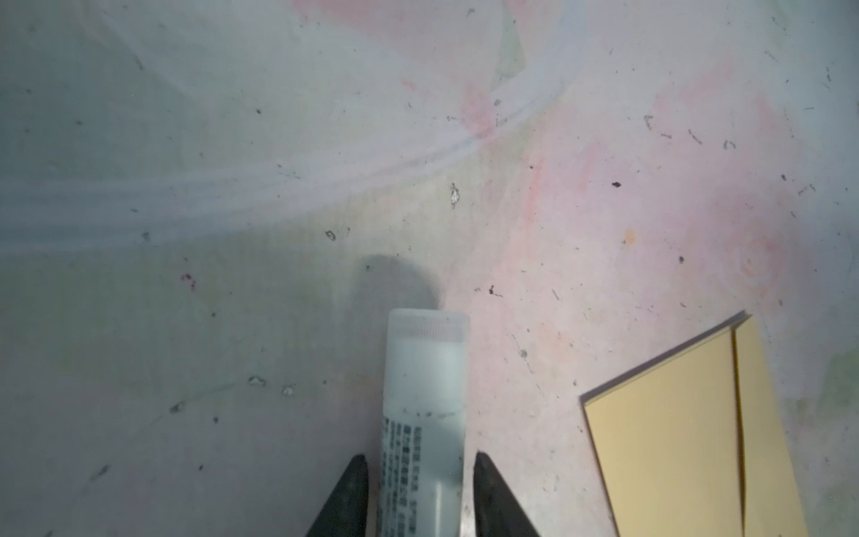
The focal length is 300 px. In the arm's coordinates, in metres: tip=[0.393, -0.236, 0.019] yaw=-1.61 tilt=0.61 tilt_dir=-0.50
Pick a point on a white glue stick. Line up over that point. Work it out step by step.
White glue stick: pixel (431, 381)
Where the gripper would land: (415, 468)
Offset right in the picture: about 0.000 m
Offset up in the picture: about 0.028 m
Picture right, in the arm's axes = (cos(yaw), sin(yaw)) = (cos(-1.61), sin(-1.61)) = (-0.039, -0.999)
Picture up, in the arm's axes = (-sin(yaw), cos(yaw)) = (0.999, -0.039)
Move = offset right * picture right + offset up * picture up = 0.000 * (-0.039, -0.999) + 0.028 * (0.999, -0.039) = (0.028, -0.001) m
Target = tip + move = (0.393, -0.236) + (0.028, -0.001) = (0.421, -0.237) m
Distance to move = sqrt(0.028^2 + (-0.001)^2) = 0.028 m
Lined up before the move (within 0.02 m)? 0.028 >= 0.02, so no
